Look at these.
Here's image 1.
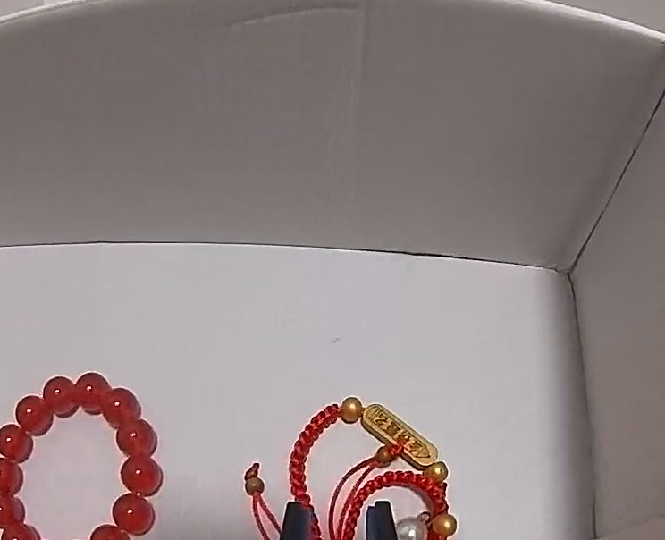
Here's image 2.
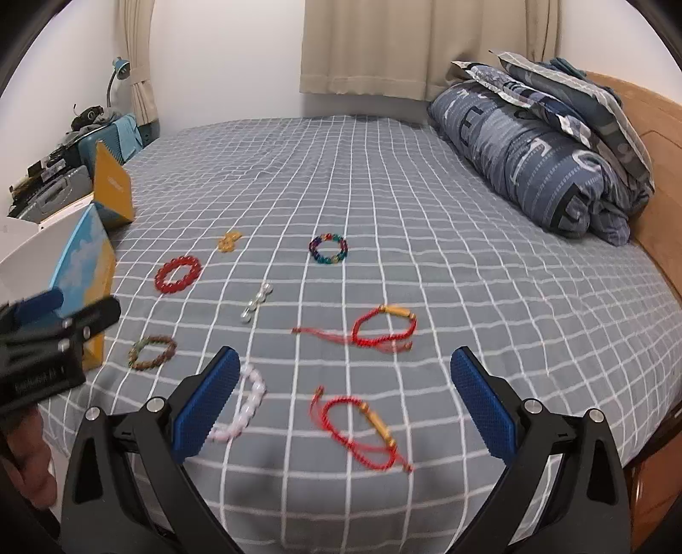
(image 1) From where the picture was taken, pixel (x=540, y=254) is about 22.0 cm away.
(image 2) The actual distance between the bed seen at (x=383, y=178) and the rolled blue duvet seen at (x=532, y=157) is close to 38.8 cm.
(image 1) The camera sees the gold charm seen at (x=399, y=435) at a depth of 17.9 cm.
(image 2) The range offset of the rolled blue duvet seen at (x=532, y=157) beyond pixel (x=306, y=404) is 24.4 cm.
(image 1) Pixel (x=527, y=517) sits 16.7 cm from the camera.
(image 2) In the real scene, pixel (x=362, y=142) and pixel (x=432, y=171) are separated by 29.7 cm, point to point.
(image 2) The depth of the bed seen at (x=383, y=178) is 64.4 cm.
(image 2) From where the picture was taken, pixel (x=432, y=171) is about 72.5 cm away.
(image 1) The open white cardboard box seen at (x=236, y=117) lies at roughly 17.8 cm from the camera.
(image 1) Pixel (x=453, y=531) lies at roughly 15.9 cm from the camera.
